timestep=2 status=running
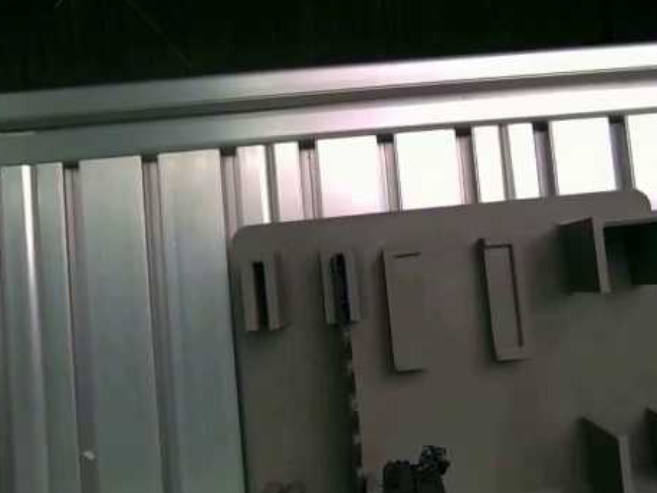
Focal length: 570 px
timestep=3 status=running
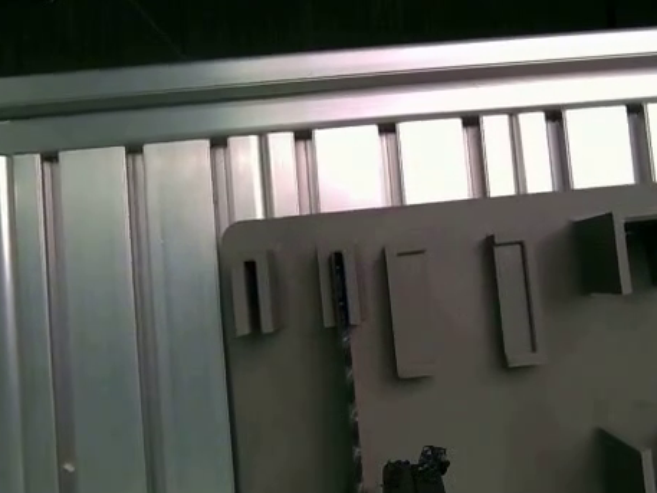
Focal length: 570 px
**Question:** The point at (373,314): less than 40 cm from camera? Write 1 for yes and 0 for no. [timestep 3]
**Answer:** 1

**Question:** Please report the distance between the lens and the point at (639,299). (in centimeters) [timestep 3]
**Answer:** 25 cm

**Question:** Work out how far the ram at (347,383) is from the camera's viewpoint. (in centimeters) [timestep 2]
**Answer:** 27 cm

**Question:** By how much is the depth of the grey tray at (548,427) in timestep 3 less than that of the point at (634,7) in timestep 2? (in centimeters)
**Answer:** 82 cm

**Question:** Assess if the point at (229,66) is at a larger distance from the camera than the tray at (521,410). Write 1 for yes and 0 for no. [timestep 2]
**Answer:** 1

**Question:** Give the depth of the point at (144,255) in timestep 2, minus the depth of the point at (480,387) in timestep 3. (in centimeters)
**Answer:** 4 cm

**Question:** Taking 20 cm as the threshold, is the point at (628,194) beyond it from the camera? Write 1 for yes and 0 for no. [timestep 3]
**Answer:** 1

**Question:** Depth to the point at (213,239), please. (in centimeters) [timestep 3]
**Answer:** 27 cm

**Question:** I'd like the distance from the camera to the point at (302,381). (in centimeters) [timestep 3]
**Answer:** 26 cm

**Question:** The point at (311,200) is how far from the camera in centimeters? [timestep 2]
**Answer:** 29 cm

